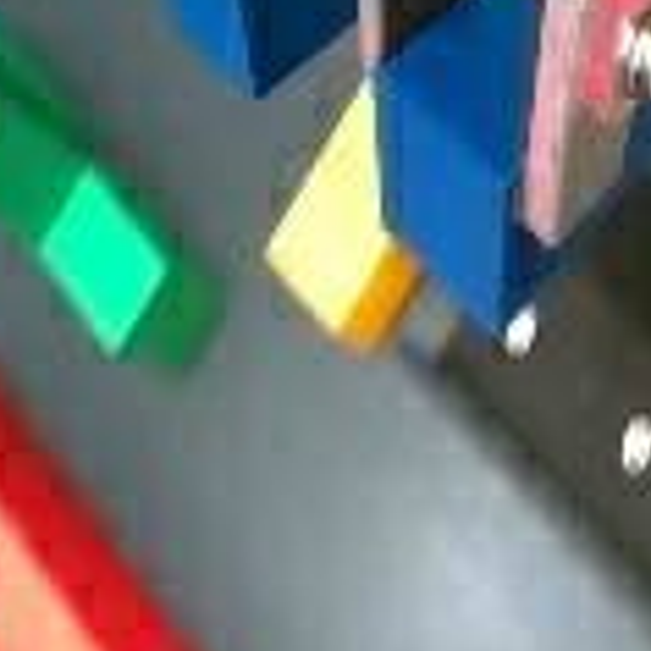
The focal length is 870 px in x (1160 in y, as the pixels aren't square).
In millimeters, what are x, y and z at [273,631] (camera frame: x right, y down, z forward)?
(-19, 87, 334)

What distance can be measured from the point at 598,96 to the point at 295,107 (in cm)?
25.4

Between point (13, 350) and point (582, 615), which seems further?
point (13, 350)

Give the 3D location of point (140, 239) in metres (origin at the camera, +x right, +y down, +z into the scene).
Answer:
(-0.067, -0.024, 0.329)

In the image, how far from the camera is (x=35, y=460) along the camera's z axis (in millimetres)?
372

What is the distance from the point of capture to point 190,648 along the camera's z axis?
346 millimetres

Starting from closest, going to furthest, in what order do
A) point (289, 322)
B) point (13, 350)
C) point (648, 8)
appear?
point (648, 8) → point (289, 322) → point (13, 350)

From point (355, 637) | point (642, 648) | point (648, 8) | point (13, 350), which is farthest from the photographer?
point (13, 350)

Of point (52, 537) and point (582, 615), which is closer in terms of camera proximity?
point (582, 615)

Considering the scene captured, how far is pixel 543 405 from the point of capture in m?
0.301

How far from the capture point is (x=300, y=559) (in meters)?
0.334

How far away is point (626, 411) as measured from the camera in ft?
0.949

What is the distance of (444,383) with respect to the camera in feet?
0.943

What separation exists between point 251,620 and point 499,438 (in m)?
0.121

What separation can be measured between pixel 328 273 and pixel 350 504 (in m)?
0.069

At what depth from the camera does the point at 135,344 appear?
33.2cm

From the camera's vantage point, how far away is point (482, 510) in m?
0.310

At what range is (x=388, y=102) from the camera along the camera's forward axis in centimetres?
16.1

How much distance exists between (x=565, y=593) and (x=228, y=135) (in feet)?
0.646

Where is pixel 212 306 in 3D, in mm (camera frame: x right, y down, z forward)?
(-45, -6, 356)

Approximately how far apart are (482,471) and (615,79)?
8.20 inches

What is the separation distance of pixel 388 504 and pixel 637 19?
0.229 metres

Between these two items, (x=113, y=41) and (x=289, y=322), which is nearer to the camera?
(x=289, y=322)
